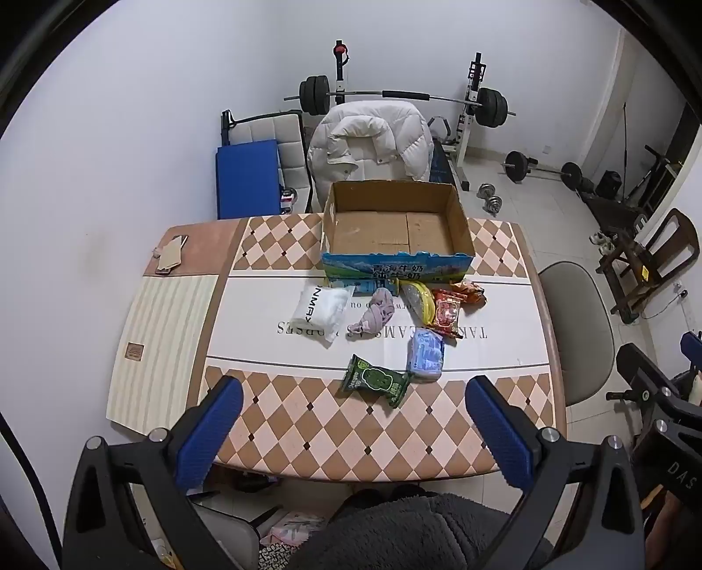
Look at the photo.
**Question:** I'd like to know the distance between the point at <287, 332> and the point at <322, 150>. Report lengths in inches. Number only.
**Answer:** 34.4

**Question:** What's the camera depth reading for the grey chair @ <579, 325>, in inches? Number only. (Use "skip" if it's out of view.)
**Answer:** 18.7

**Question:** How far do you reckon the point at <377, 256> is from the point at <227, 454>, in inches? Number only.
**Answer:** 19.8

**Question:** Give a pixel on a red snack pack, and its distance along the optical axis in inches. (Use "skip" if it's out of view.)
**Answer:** <446, 314>, 21.1 inches

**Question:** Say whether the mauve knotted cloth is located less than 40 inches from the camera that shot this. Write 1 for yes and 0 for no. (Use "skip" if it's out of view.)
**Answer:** 1

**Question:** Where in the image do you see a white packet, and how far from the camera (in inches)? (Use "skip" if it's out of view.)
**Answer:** <323, 309>, 21.0 inches

